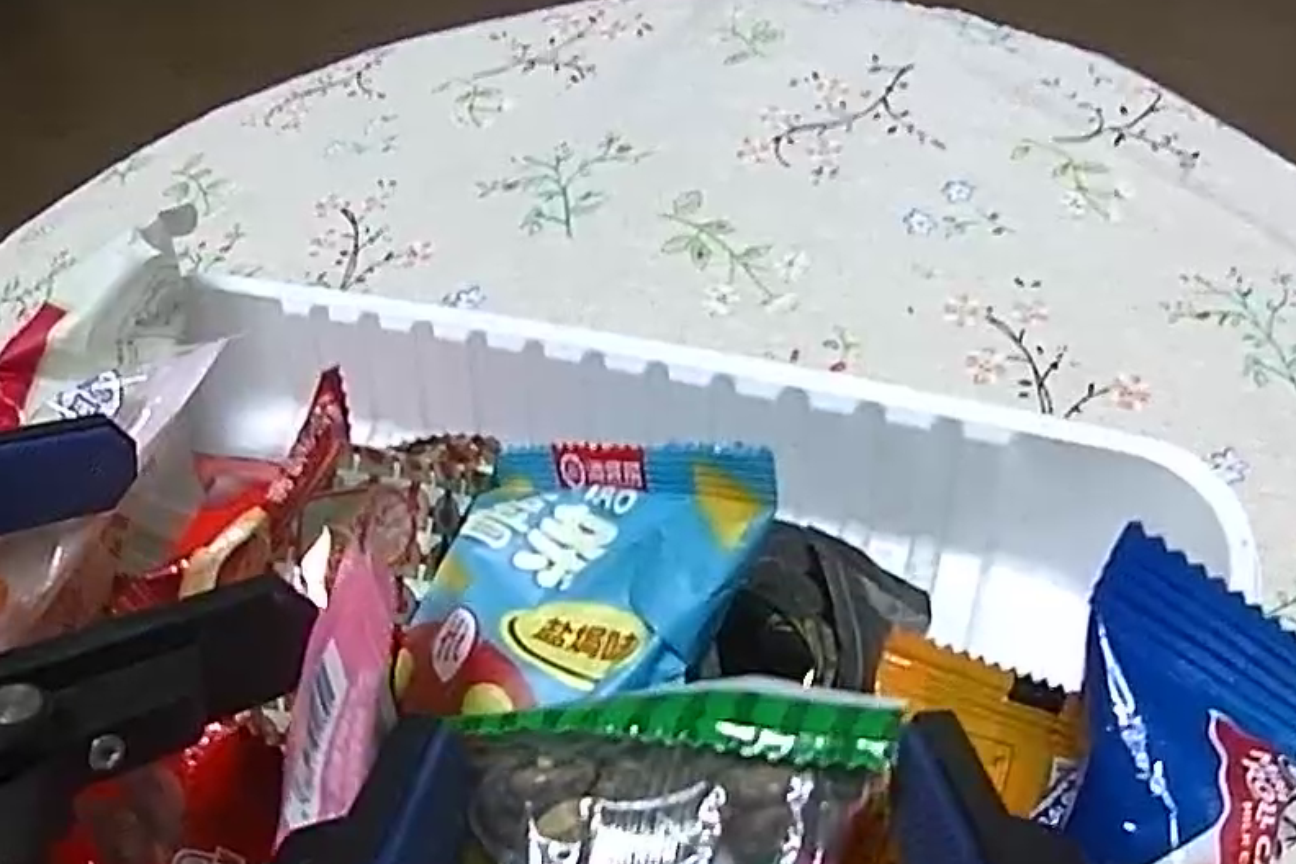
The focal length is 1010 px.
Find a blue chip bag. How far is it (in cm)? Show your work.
Position in the image: (591, 567)
Endpoints: (432, 580), (740, 580)
Apparent size = 740 − 432 = 308 px
Physical size ≈ 4.7 cm
Distance from the camera = focal length × physical size / apparent size = 1010 × 4.7 / 308 = 15.4 cm
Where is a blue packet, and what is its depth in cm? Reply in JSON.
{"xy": [1219, 720], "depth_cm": 11.2}
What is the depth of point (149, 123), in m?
1.237
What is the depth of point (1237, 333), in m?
0.214
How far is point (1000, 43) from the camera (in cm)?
28.4
